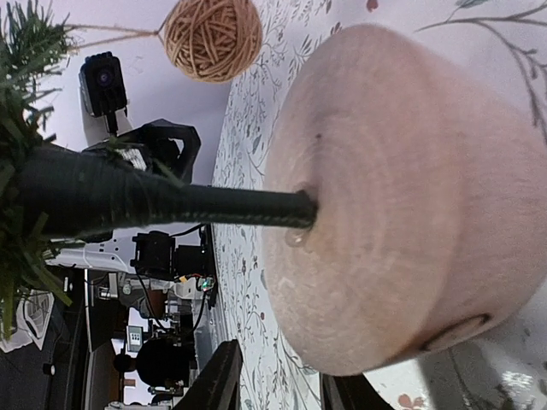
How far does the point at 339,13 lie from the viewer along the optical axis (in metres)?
0.15

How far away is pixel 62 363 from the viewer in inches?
115.84

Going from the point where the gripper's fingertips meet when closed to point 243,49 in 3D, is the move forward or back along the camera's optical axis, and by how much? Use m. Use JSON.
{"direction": "forward", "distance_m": 0.024}

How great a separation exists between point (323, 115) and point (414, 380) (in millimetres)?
94

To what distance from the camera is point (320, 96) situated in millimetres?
65

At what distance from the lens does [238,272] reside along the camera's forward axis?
0.34 meters

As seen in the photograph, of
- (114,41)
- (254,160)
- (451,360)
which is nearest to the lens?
(451,360)

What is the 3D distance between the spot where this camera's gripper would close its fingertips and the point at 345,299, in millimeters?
57

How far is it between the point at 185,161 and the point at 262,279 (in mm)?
121

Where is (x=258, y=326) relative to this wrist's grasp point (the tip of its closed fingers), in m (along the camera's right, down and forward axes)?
(-0.017, 0.063, 0.163)

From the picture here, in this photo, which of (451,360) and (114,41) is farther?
(114,41)

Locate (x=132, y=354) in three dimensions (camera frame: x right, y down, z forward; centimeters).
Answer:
(-161.8, 171.5, 274.8)

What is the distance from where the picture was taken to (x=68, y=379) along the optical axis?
109.11 inches

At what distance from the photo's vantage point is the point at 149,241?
1.657ft

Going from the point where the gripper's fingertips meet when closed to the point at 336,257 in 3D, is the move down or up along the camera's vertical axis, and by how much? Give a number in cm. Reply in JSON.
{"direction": "up", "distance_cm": 4.2}

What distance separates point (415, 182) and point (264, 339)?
237mm

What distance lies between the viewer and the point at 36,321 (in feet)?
9.32

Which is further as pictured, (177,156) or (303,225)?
(177,156)

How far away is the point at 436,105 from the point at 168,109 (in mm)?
631

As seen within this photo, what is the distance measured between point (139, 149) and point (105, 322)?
105.8 centimetres

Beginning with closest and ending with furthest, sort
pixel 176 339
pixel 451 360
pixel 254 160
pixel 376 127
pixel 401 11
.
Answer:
pixel 376 127 → pixel 451 360 → pixel 401 11 → pixel 254 160 → pixel 176 339

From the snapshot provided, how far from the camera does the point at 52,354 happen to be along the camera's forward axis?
9.732 ft

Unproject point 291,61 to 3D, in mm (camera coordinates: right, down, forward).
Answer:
(14, -120, 227)

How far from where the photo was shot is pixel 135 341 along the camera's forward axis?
314.2cm

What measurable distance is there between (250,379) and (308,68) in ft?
0.97

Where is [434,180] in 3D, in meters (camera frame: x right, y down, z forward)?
(0.021, -0.003, 0.034)

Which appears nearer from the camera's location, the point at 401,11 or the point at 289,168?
the point at 289,168
